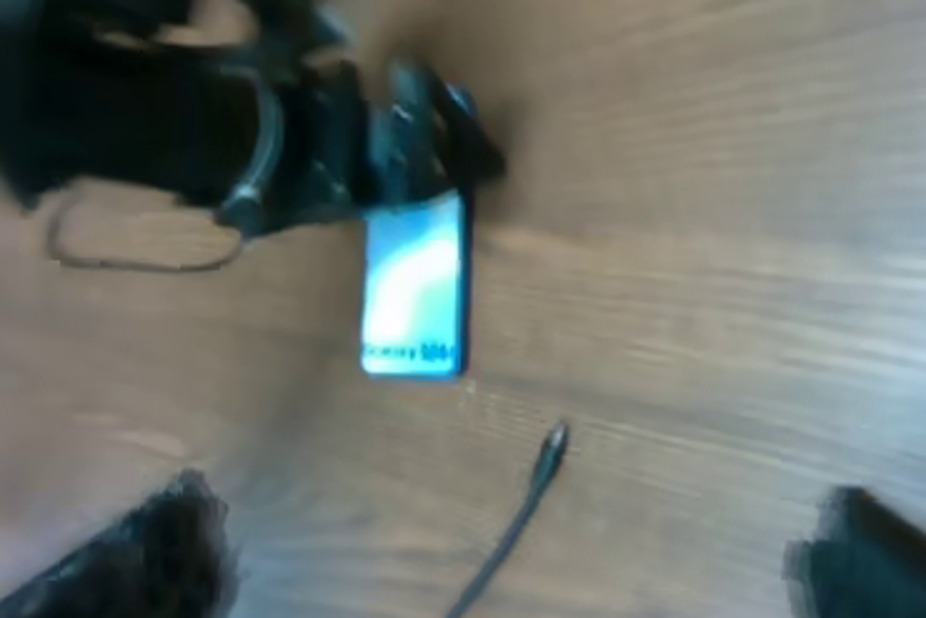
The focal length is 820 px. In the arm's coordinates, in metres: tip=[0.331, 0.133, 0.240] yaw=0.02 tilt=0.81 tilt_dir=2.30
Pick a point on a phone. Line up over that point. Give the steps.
Phone: pixel (419, 283)
Spot straight below the gripper: (922, 410)
Offset right in the picture: about -0.252 m
Offset up in the picture: about 0.058 m
Picture right, in the arm's axes = (cos(yaw), sin(yaw)) = (cos(0.02), sin(0.02)) = (1.000, 0.020)
Picture up, in the arm's axes = (-sin(yaw), cos(yaw)) = (-0.020, 1.000)
Move = offset right * picture right + offset up * picture up = -0.252 * (1.000, 0.020) + 0.058 * (-0.020, 1.000) = (-0.253, 0.053) m
Goal = tip + move = (0.331, 0.133) + (-0.253, 0.053) = (0.078, 0.186) m
Distance to move = sqrt((-0.253)^2 + 0.053^2) = 0.258 m
Lined up before moving (within 0.02 m)? 0.258 >= 0.02, so no
